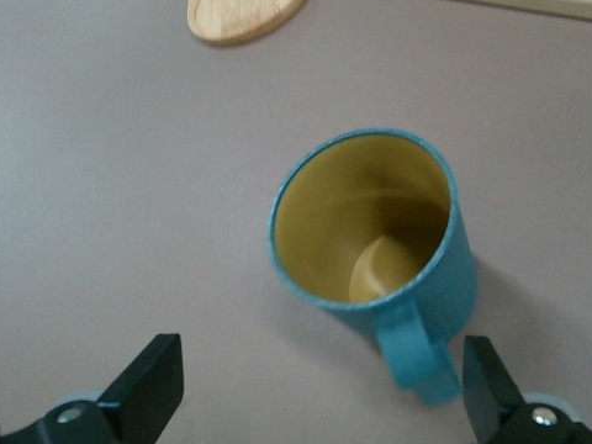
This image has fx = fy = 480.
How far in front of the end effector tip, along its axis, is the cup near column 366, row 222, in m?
0.107 m

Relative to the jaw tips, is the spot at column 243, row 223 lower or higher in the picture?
higher

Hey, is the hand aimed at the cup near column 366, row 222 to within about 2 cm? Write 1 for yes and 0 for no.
0

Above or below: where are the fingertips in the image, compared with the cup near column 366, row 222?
below

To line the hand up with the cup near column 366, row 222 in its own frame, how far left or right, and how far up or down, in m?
0.018 m to the right / 0.031 m up

